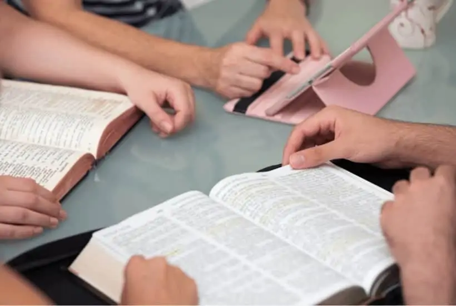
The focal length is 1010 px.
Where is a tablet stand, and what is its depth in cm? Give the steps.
Location: (338, 85)
Endpoints: (227, 110), (410, 63)
Apparent span = sqrt((410 - 227)^2 + (110 - 63)^2) = 189 px
True span: about 22.0 cm
Depth = focal length * true span / apparent span = 1010 * 22.0 / 189 = 117.6 cm
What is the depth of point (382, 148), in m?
1.015
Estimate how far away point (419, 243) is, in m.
0.883
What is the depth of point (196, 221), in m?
0.924
